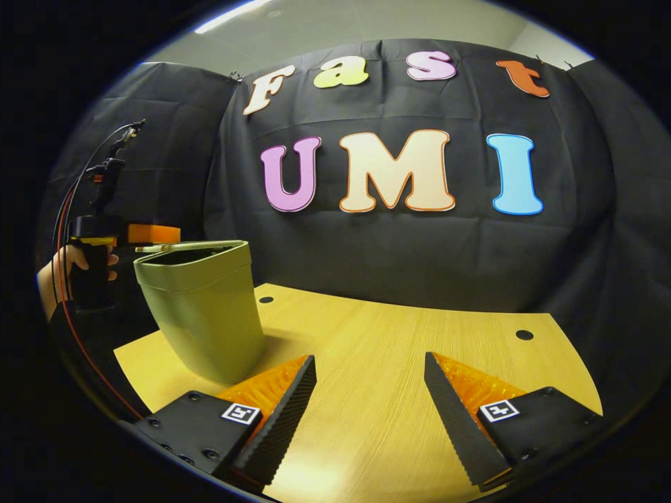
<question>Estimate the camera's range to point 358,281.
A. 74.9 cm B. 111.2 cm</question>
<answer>A.</answer>
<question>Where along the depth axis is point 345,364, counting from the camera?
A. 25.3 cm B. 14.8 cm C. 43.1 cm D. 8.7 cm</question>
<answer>C.</answer>
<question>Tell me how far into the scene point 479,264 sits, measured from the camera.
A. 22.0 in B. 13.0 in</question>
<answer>A.</answer>
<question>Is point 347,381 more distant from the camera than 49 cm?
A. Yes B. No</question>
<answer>B.</answer>
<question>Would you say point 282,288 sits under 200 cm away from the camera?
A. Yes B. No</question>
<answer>A.</answer>
